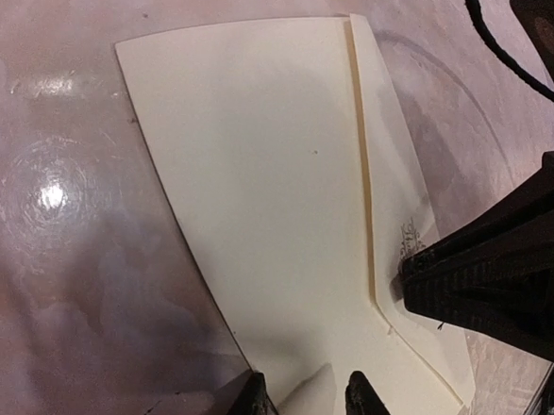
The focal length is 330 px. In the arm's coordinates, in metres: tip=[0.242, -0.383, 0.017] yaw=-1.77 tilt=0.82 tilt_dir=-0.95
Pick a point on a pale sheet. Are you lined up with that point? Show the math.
Pale sheet: pixel (246, 104)
Spot straight below the gripper: (291, 377)
Gap right in the image ≈ -0.016 m
Gap up in the image ≈ 0.088 m
Image right, in the arm's axes = (cos(yaw), sin(yaw)) = (cos(-1.77), sin(-1.77)) = (-0.198, -0.980)
Image up, in the arm's axes = (-sin(yaw), cos(yaw)) = (0.980, -0.198)
Move = gap right × image right + gap up × image up = -0.016 × (-0.198, -0.980) + 0.088 × (0.980, -0.198) = (0.089, -0.002) m
New position = tip + move = (0.242, -0.383) + (0.089, -0.002) = (0.331, -0.385) m
Length of the move = √(0.089² + (-0.002)²) = 0.089 m
Lined up (within 0.02 m)? 0.089 ≥ 0.02, so no
